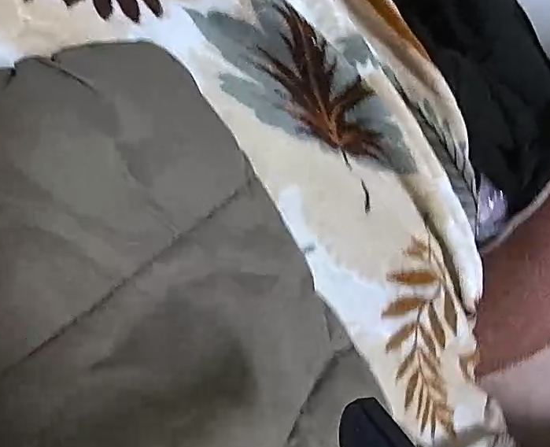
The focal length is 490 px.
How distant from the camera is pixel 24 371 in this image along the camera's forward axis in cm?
8.6

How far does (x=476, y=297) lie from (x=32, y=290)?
38.5 centimetres

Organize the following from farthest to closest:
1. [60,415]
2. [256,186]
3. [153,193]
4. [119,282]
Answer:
[256,186]
[153,193]
[119,282]
[60,415]

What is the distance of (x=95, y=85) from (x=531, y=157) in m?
0.469

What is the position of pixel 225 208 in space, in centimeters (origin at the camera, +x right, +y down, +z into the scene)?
(-1.6, -0.5, 15.7)

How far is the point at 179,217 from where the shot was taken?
13.7 cm

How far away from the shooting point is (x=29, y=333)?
0.293ft

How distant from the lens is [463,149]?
0.392 m

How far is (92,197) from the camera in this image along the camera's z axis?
0.114 metres

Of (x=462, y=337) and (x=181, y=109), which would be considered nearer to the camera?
(x=181, y=109)

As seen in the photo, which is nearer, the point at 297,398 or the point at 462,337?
the point at 297,398

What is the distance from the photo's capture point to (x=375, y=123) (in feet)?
0.987

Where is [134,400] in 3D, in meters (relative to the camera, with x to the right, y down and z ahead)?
(-0.031, 0.041, 0.102)

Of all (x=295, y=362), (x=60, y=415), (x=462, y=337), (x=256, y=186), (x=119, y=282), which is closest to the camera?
(x=60, y=415)

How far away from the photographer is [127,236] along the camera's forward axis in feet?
0.388

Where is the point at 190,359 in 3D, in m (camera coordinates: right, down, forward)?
(-0.021, 0.035, 0.120)

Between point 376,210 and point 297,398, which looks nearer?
point 297,398

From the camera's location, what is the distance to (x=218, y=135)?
0.569 feet

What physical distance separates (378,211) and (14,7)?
22.0 cm

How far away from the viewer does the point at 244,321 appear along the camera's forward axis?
0.464 feet

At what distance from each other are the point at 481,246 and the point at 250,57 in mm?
335

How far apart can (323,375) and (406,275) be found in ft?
0.473

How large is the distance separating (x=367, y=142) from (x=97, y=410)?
24.6 cm
